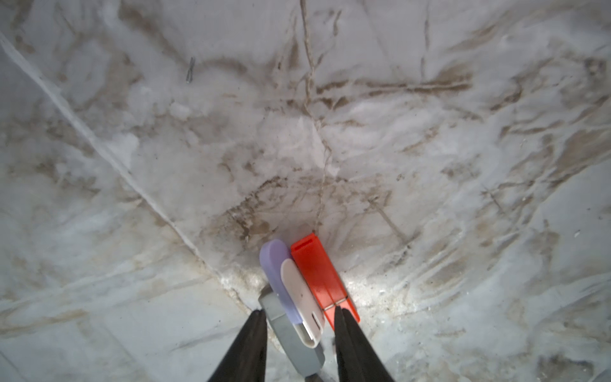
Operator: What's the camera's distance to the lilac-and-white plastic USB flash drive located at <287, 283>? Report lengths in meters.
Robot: 0.11
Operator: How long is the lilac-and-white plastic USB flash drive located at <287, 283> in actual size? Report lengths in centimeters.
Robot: 5
